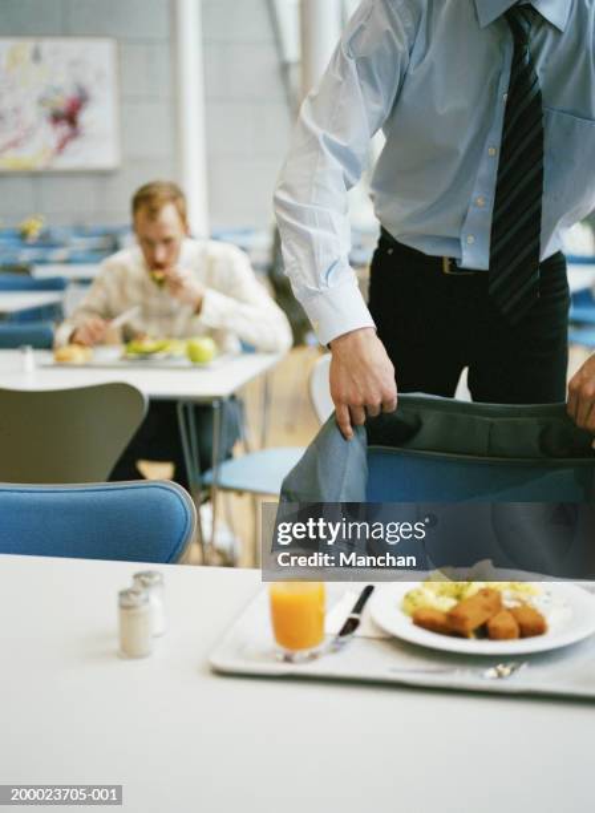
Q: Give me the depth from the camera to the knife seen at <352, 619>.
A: 211.8cm
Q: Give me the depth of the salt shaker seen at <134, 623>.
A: 204.6cm
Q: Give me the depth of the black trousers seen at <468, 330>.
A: 300.8cm
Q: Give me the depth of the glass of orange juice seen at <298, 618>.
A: 201.3cm
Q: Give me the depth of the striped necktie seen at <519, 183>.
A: 287.1cm
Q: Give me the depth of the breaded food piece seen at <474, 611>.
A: 200.3cm
